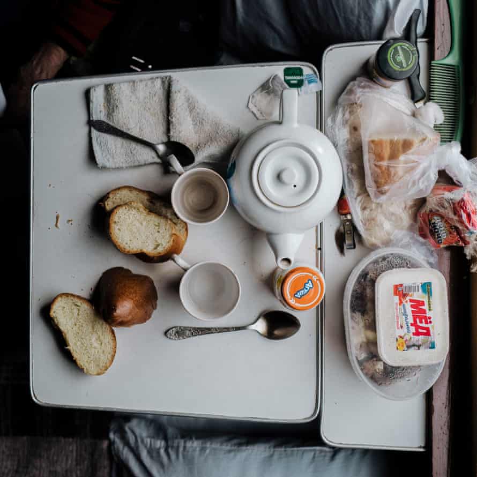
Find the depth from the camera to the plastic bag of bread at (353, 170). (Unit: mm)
Roughly 995 mm from the viewpoint.
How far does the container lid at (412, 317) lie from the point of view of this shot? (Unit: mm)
Maybe 985 mm.
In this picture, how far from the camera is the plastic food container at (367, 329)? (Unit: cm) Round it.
Its depth is about 100 cm.
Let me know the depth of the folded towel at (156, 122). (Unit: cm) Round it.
Roughly 100 cm.
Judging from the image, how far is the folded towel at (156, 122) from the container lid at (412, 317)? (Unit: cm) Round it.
About 47 cm.
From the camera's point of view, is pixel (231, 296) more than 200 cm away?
no
